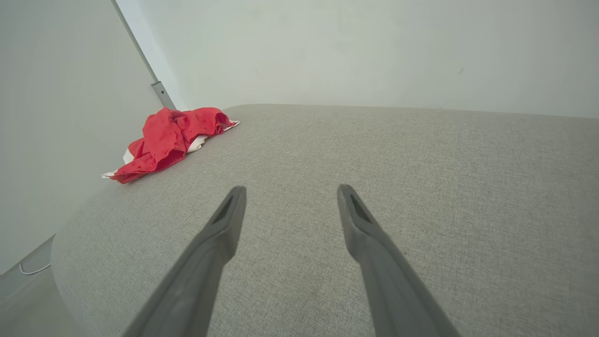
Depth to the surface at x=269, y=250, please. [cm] 20.6
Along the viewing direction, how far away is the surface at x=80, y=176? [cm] 81.9
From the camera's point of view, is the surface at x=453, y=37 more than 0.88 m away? No.
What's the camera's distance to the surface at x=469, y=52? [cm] 43.2
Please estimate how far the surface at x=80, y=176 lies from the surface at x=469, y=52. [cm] 123.7
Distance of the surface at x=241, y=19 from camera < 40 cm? No.
